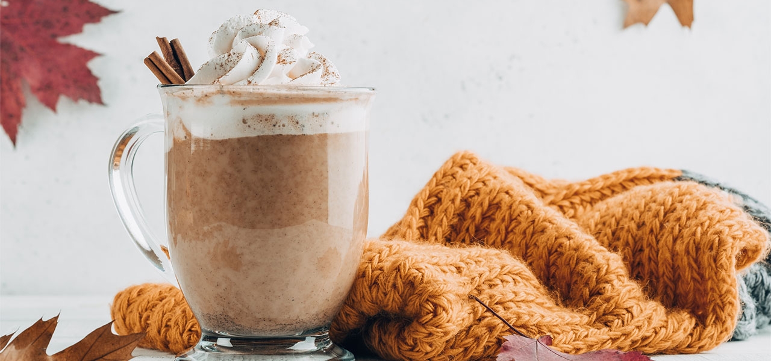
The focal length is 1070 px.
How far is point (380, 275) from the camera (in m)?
0.464
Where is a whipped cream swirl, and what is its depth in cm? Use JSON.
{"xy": [264, 54], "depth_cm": 44.6}
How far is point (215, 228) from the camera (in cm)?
43.5
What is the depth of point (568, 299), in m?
0.504
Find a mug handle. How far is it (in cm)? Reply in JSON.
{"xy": [129, 192], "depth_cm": 48.1}
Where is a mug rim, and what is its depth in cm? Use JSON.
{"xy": [270, 87], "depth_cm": 42.0}
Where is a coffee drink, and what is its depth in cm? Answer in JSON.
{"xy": [266, 204], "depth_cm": 42.9}
